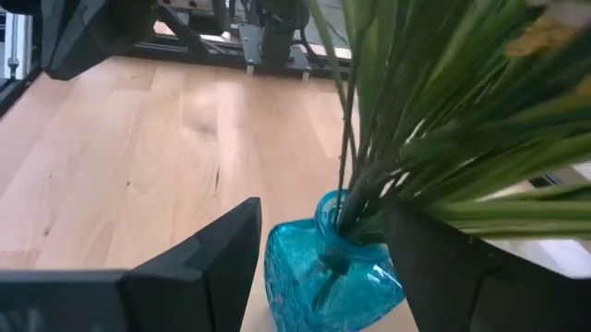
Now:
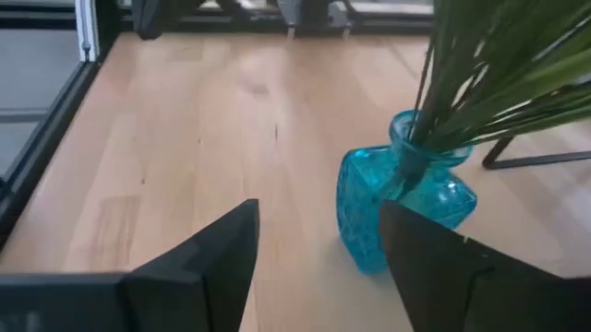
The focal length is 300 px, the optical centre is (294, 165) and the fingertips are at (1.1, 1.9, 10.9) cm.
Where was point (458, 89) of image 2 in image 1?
[384, 185]
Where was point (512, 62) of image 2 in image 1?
[434, 172]
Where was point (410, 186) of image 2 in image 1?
[336, 277]
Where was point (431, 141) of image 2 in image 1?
[357, 232]
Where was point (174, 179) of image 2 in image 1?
[88, 229]
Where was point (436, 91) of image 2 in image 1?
[364, 171]
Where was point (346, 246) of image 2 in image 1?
[274, 320]
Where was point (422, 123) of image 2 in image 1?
[349, 206]
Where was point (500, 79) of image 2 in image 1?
[422, 185]
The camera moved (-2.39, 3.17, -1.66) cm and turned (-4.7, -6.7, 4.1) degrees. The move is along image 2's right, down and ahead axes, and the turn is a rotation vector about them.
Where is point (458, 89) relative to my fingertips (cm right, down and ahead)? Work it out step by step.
In image 1: (384, 185)
Lens distortion: small
With the camera's turn undone = (384, 185) rotated by (4.7, 6.7, -4.1) degrees = (424, 153)
Parallax in y = 153 - 89 = 64 px
Pixels from centre = 153 - 165 = -12 px
Depth = (focal length × move down - pixels from centre × move ahead) / parallax = (300 × 3.17 - (-12) × (-1.66)) / 64 = (951 - 19.92) / 64 = 931.08 / 64 = 14.5 cm
Right of the camera = (x - centre x) × depth / focal length = (458 - 294) × 14.5 / 300 = 7.9 cm
Down from the camera = (y - centre y) × depth / focal length = (89 - 165) × 14.5 / 300 = -3.7 cm
Offset = (right, down, depth) - fingertips = (7.9, -3.7, 14.5) - (1.1, 1.9, 10.9) = (6.8, -5.6, 3.6) cm
Between the fingers? no
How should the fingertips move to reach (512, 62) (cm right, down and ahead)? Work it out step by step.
In image 1: (434, 172)
Lens distortion: small
With the camera's turn undone = (434, 172) rotated by (4.7, 6.7, -4.1) degrees = (479, 135)
Parallax in y = 135 - 62 = 73 px
Pixels from centre = 135 - 165 = -30 px
Depth = (focal length × move down - pixels from centre × move ahead) / parallax = (300 × 3.17 - (-30) × (-1.66)) / 73 = (951 - 49.8) / 73 = 901.2 / 73 = 12.3 cm
Right of the camera = (x - centre x) × depth / focal length = (512 - 294) × 12.3 / 300 = 8.9 cm
Down from the camera = (y - centre y) × depth / focal length = (62 - 165) × 12.3 / 300 = -4.2 cm
Offset = (right, down, depth) - fingertips = (8.9, -4.2, 12.3) - (1.1, 1.9, 10.9) = (7.8, -6.1, 1.4) cm
Between the fingers? no
